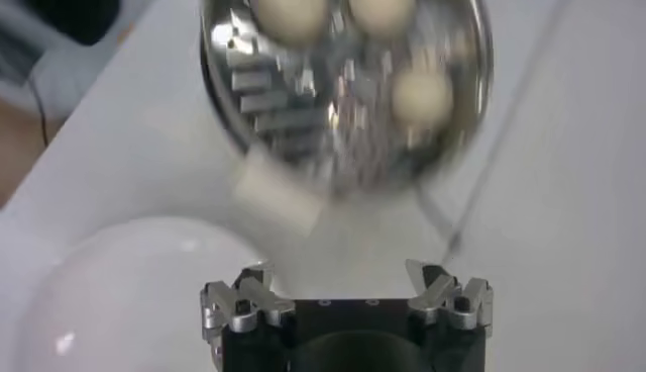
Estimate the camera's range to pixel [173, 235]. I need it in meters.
about 0.432 m
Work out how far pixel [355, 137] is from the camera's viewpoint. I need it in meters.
about 0.374 m
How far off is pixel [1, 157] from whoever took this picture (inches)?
about 37.7 in
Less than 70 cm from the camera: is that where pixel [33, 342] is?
yes
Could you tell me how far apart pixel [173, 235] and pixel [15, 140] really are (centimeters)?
about 91.7 cm
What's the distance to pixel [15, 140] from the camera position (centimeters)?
about 96.9 cm
